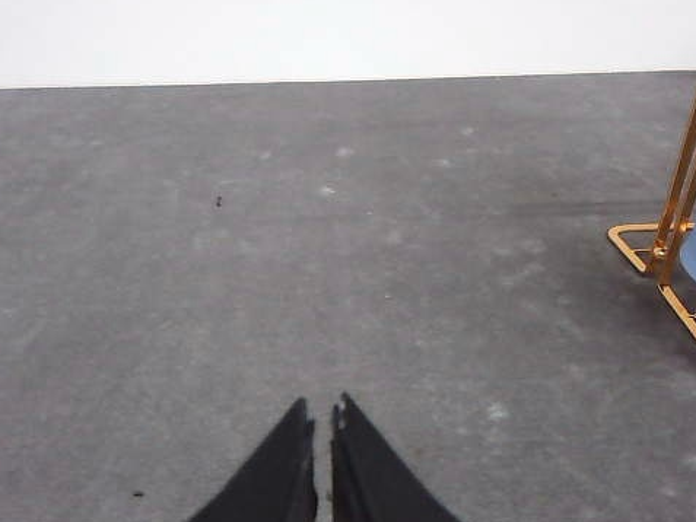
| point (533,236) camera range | 42.2cm |
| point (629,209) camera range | 45.3cm |
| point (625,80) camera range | 70.1cm |
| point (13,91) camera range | 69.2cm |
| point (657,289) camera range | 37.3cm |
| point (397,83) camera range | 70.4cm |
